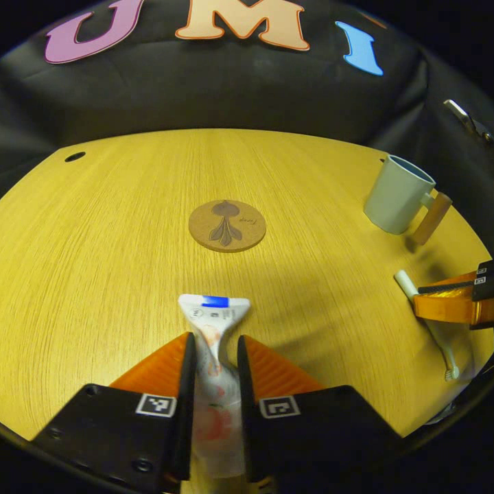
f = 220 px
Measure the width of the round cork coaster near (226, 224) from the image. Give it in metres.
0.08 metres
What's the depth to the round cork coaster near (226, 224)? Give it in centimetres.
24 centimetres
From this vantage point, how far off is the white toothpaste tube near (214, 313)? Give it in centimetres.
15 centimetres
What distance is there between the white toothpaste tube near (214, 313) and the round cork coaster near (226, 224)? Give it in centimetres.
12 centimetres
